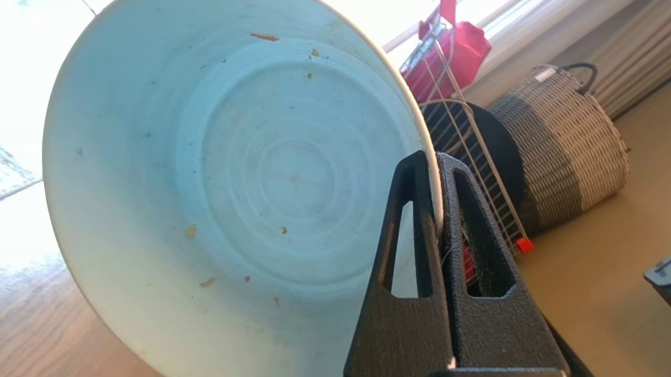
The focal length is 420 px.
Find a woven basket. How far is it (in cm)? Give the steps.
Location: (552, 116)
Opposite edges: (527, 77), (585, 210)
Size in the image = √((585 - 527)² + (210 - 77)²) = 145 px
Real size ≈ 36.7 cm
Depth = focal length × real size / size in the image = 420 × 36.7 / 145 = 106.3 cm
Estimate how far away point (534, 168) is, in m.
1.003
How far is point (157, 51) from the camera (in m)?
0.137
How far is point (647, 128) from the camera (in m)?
1.162
